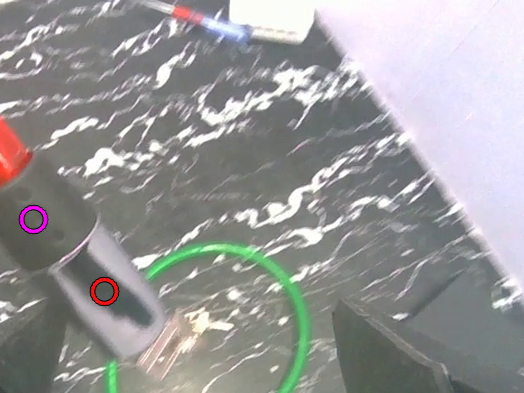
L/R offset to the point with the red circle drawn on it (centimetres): left by 2.3
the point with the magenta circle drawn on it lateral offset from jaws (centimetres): left by 3.7
